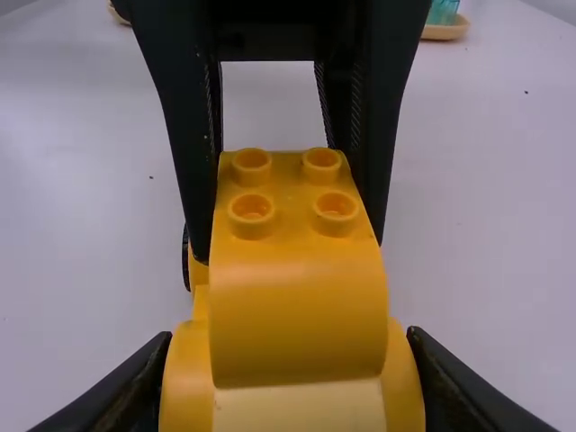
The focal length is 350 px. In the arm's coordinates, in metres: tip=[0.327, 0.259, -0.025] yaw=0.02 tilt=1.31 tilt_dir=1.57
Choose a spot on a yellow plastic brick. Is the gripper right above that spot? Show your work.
Yellow plastic brick: pixel (298, 278)
Where the gripper would land: (291, 349)
Error right in the picture: about -0.001 m
Error up in the picture: about -0.007 m (measured in the arm's xy plane; from this camera angle, the point appears above the landing spot)
Picture right, in the arm's axes = (cos(yaw), sin(yaw)) = (cos(0.02), sin(0.02)) = (1.000, 0.020)
Picture up, in the arm's axes = (-sin(yaw), cos(yaw)) = (-0.020, 1.000)
Move = error right * picture right + error up * picture up = -0.001 * (1.000, 0.020) + (-0.007) * (-0.020, 1.000) = (-0.001, -0.007) m
Goal = tip + move = (0.327, 0.259) + (-0.001, -0.007) = (0.326, 0.252) m
Distance to move = sqrt((-0.001)^2 + (-0.007)^2) = 0.007 m
Lined up (within 0.02 m)? 0.007 < 0.02, so yes
